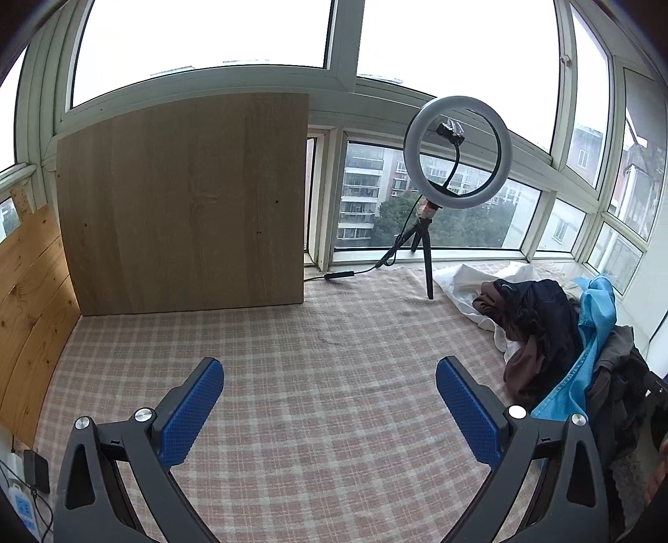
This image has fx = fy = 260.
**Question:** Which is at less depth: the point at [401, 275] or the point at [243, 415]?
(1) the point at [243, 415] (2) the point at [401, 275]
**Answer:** 1

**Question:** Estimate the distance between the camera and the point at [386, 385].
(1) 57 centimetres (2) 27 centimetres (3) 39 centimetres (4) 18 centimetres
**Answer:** 3

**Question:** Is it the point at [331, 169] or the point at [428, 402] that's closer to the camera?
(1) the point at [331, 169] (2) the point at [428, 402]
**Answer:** 2

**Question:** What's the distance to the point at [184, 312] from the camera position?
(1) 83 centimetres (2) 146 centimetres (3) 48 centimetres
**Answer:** 3

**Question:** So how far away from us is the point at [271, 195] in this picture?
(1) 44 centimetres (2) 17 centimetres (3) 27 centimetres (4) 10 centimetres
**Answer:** 1

